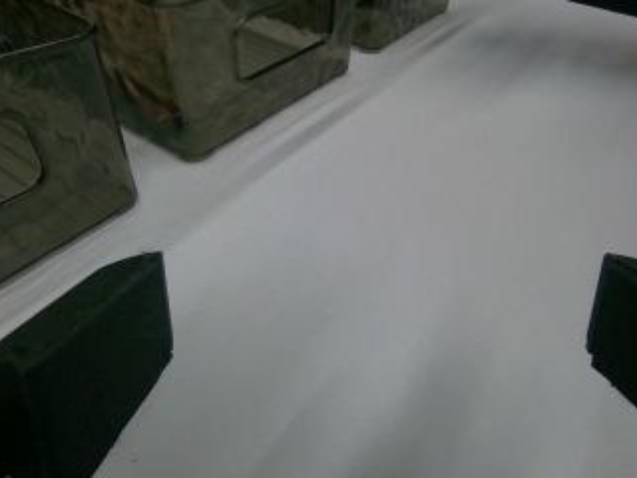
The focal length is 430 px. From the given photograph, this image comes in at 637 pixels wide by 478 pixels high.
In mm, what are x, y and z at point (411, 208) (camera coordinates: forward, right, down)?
(213, 46, -15)

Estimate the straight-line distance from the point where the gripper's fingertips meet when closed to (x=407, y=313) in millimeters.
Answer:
65

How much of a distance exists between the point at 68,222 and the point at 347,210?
0.390ft

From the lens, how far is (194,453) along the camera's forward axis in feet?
0.429

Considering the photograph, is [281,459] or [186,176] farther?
[186,176]

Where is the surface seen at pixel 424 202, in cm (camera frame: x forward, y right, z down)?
(21.6, 5.4, -1.9)

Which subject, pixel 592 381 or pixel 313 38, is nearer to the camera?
pixel 592 381

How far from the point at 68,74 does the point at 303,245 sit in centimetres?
10.7

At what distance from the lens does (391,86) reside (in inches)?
11.73

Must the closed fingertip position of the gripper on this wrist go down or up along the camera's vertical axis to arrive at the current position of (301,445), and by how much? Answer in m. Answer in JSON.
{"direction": "down", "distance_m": 0.057}

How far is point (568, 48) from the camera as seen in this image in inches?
14.61

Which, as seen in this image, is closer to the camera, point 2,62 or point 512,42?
point 2,62

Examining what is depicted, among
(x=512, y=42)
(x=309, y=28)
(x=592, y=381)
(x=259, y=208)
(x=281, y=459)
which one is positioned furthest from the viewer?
(x=512, y=42)

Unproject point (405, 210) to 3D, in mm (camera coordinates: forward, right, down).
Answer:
(212, 43, -14)

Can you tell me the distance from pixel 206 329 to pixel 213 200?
2.81 inches

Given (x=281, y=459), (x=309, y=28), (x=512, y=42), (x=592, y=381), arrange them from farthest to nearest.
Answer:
(x=512, y=42) → (x=309, y=28) → (x=592, y=381) → (x=281, y=459)

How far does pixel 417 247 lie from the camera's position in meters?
0.194

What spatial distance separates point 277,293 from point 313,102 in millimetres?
151

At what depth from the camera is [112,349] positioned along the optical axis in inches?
2.76

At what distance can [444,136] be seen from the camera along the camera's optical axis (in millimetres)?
261

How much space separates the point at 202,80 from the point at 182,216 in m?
0.063

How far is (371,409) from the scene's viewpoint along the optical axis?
142 mm

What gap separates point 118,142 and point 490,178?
0.608 ft

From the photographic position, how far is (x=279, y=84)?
9.81 inches

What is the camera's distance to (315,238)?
19.5 cm

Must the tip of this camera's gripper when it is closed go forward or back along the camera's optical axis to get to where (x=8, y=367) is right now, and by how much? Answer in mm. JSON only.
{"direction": "back", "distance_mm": 57}

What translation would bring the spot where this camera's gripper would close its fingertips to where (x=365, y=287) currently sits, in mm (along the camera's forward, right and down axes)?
(65, 3, 14)
